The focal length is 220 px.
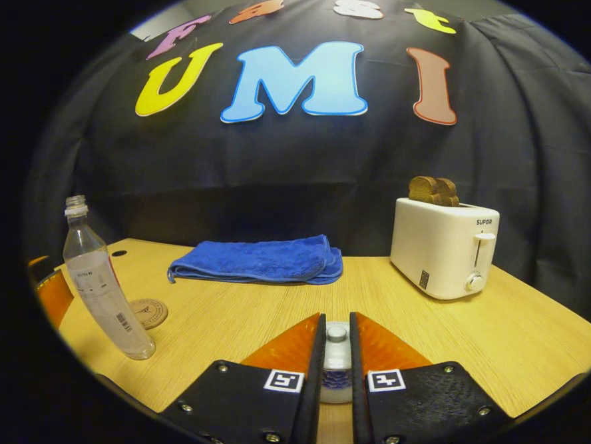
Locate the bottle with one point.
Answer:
(102,291)

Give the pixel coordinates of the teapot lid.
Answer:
[335,355]

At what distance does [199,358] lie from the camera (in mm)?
178

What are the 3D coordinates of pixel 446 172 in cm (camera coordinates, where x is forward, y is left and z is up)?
(42.8, -37.7, 14.9)

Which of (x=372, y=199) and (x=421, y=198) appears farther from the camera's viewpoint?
(x=372, y=199)

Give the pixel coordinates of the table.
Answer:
[510, 338]

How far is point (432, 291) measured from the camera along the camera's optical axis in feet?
0.860

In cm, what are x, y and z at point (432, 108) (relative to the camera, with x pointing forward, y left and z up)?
(39.7, -34.1, 34.8)

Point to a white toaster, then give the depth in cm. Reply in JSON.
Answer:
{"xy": [443, 248], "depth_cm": 24.5}

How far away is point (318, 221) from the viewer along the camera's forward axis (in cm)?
49.4

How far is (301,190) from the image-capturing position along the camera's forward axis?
480 mm

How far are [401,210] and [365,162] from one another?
0.154 m

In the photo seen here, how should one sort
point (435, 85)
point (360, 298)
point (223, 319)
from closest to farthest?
1. point (223, 319)
2. point (360, 298)
3. point (435, 85)

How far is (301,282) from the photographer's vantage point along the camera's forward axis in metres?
0.381

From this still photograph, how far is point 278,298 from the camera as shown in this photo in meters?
0.327

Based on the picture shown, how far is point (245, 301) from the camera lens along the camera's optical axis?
12.52 inches

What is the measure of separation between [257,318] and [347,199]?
0.342 m

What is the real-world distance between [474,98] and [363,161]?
0.470 metres

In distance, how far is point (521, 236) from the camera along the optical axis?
33.0 cm

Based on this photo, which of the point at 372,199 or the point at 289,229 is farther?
the point at 289,229

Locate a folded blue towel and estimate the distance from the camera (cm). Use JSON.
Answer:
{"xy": [257, 259], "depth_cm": 42.4}

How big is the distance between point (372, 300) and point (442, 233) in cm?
16.0
